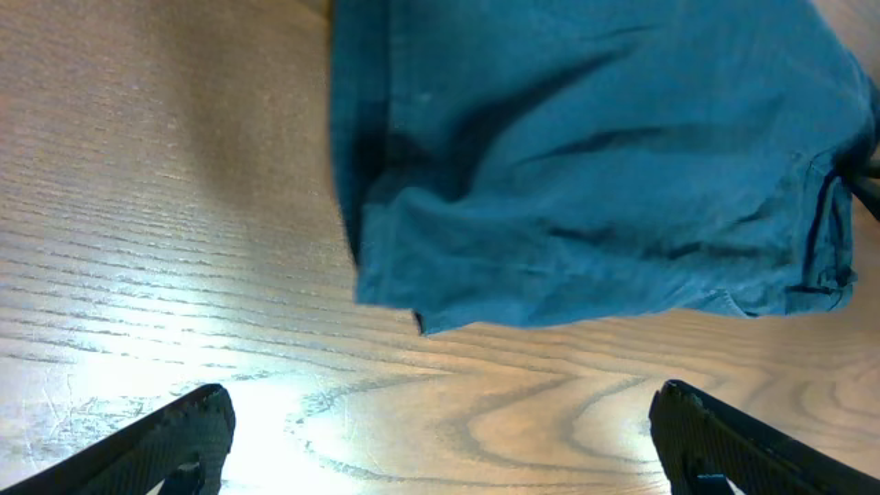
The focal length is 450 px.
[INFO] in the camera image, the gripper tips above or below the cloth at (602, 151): below
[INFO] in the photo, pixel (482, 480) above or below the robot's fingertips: below
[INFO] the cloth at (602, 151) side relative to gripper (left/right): right
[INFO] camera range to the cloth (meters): 0.306
